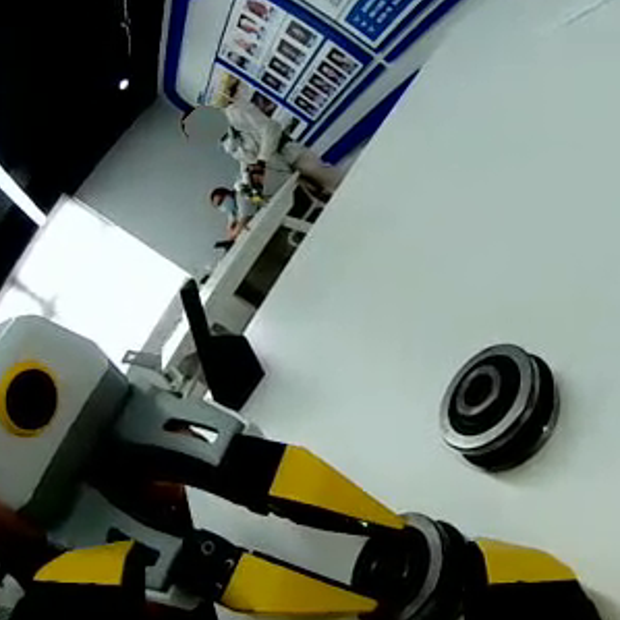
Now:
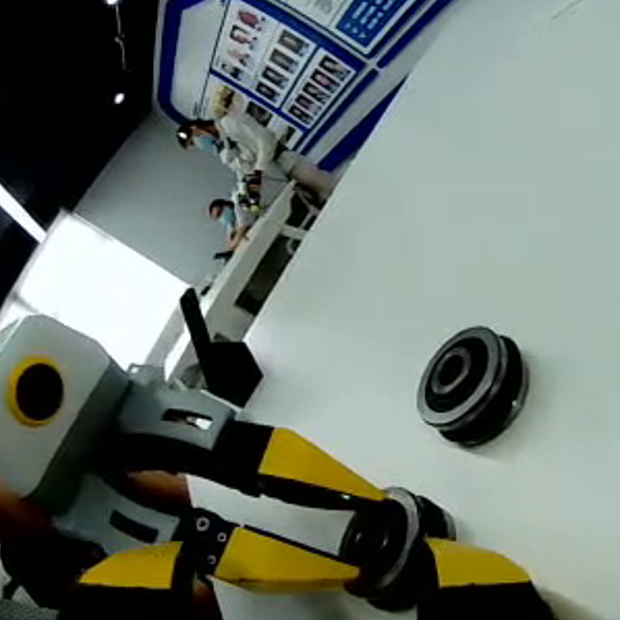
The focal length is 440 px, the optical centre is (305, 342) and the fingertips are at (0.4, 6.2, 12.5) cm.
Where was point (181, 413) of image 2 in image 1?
[184, 423]
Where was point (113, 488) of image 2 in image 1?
[110, 502]
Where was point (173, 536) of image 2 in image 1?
[171, 556]
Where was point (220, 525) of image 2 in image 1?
[227, 550]
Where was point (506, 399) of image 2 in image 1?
[537, 424]
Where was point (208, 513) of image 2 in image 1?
[213, 535]
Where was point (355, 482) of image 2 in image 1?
[373, 507]
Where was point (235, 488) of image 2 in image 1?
[240, 504]
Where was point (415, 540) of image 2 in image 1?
[441, 569]
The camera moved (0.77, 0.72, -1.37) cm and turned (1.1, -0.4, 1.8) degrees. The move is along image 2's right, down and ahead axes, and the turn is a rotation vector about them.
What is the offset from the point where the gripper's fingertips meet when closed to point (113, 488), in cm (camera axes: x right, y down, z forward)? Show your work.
Match in image 1: (110, 502)
Lens distortion: too large to triangulate
Estimated depth ≈ 16.6 cm
Right of the camera ≈ -8.1 cm
Down from the camera ≈ 6.2 cm
From the fingertips = (right, down, depth) - fingertips = (-8.1, 6.2, 16.6) - (0.4, 6.2, 12.5) = (-8.5, 0.0, 4.1) cm
Between the fingers? no
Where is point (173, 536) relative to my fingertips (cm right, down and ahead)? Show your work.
Match in image 1: (171, 556)
Lens distortion: too large to triangulate
Estimated depth ≈ 14.4 cm
Right of the camera ≈ -4.8 cm
Down from the camera ≈ 7.1 cm
From the fingertips = (right, down, depth) - fingertips = (-4.8, 7.1, 14.4) - (0.4, 6.2, 12.5) = (-5.2, 0.9, 1.9) cm
Between the fingers? no
